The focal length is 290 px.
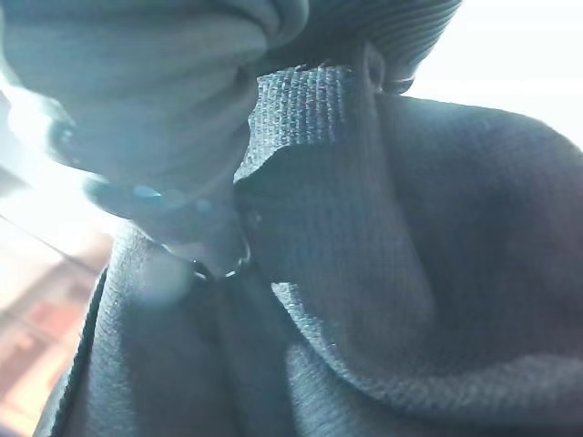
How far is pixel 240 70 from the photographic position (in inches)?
2.73

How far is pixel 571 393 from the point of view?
63 millimetres

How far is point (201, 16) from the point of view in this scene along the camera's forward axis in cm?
5.4

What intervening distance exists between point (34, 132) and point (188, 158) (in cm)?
3.1

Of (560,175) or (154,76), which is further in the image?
(560,175)

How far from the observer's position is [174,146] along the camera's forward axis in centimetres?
6.7

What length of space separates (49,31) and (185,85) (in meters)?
0.02

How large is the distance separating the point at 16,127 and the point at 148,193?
29mm

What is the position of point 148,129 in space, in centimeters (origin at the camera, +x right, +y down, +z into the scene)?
(-2.9, -2.2, 6.4)

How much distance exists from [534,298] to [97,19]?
0.12m

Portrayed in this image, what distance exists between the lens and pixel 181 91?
6.1 centimetres

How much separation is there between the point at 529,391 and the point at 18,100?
0.408ft

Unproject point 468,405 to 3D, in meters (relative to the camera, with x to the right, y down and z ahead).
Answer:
(0.045, 0.041, 0.068)

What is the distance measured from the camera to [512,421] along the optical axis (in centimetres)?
6.6

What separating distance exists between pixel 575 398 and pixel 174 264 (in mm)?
105

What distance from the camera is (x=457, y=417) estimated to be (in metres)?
0.07

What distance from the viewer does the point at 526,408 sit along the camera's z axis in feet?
0.21

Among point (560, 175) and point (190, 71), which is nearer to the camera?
point (190, 71)

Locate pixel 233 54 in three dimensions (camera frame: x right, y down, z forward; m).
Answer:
(-0.009, -0.038, 0.062)

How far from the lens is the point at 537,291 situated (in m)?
0.08

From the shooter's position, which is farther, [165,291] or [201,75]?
[165,291]
